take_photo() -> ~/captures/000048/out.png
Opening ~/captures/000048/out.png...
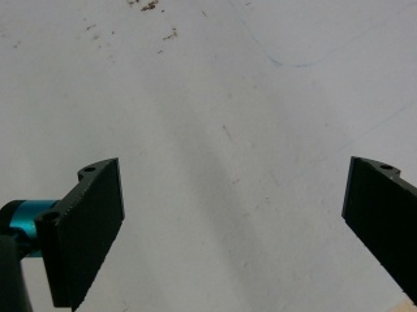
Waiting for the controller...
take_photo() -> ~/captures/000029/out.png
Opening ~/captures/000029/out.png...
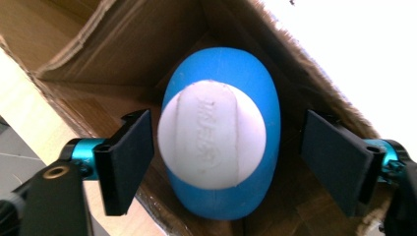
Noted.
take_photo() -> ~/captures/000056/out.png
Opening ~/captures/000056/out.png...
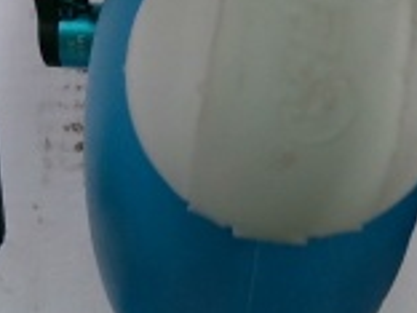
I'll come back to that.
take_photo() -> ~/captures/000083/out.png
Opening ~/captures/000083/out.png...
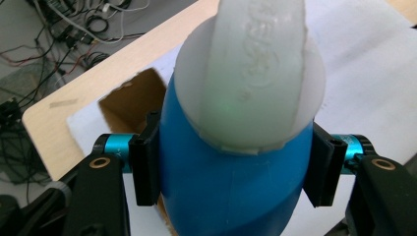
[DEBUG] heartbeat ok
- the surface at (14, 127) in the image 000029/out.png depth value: 11.5 inches.
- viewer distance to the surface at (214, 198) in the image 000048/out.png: 8.7 inches.
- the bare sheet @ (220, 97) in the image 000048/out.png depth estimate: 9.1 inches.
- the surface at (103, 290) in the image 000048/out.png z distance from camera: 8.3 inches.
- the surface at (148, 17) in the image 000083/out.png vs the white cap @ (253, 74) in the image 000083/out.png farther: The surface at (148, 17) in the image 000083/out.png.
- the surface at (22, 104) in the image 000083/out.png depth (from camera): 50.6 inches.
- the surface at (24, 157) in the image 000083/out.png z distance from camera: 45.6 inches.
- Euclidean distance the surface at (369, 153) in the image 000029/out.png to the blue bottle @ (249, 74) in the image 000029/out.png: 2.3 inches.
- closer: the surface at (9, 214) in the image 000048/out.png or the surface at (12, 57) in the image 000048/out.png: The surface at (9, 214) in the image 000048/out.png.
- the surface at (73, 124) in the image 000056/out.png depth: 13.0 inches.
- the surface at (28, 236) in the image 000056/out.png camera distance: 13.0 inches.
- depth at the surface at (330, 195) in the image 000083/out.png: 3.3 inches.
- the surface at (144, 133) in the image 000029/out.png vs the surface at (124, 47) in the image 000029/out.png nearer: The surface at (144, 133) in the image 000029/out.png.
